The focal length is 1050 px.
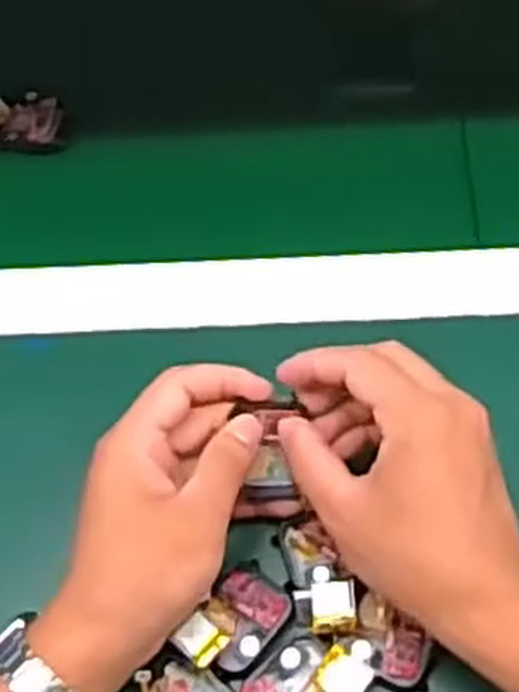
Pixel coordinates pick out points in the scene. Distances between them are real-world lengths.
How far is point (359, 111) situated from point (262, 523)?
0.921m

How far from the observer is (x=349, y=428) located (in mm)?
467

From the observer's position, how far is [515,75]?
1.216m

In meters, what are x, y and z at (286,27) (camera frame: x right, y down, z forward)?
(0.033, -0.386, 1.270)

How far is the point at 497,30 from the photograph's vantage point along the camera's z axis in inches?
47.15

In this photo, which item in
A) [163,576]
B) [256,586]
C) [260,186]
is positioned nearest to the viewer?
[163,576]

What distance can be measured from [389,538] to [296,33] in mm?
978

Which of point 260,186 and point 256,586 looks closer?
point 256,586

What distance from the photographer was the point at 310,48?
1283 millimetres

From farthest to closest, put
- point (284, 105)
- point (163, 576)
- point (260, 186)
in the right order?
1. point (284, 105)
2. point (260, 186)
3. point (163, 576)

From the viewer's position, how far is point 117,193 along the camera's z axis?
0.853 metres

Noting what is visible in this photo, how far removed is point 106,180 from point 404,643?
0.508 meters

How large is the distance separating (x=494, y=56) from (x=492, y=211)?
66.3 centimetres

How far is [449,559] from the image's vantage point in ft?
1.311

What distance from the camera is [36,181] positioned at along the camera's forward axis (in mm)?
828

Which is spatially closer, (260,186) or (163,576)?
(163,576)

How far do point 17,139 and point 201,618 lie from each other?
31.2 centimetres

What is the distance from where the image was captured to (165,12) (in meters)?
1.258

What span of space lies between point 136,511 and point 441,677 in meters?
0.152

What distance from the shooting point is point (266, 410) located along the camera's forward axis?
1.529 feet

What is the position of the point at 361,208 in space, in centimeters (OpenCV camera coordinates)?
(8.5, -11.5, 87.5)

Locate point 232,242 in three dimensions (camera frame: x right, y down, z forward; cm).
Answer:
(-2.2, -8.7, 88.3)
